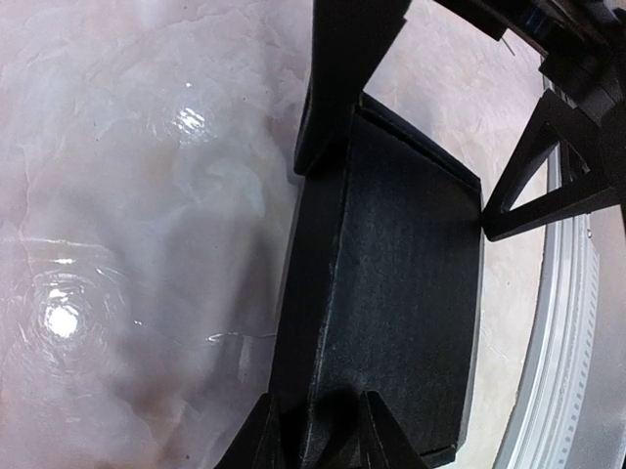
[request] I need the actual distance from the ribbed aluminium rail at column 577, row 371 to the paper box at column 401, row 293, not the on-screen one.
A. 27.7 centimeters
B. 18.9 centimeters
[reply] A
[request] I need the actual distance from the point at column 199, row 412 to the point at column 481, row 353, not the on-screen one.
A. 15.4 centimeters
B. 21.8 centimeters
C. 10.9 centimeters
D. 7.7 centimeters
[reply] A
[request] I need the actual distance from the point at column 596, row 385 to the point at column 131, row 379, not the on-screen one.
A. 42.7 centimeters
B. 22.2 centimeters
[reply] A
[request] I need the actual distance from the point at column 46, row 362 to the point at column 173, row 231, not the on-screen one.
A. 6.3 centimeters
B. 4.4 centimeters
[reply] A
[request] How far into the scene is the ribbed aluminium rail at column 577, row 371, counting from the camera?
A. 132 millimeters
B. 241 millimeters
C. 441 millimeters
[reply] B
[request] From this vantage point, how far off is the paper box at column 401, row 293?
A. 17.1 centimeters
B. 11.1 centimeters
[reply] B
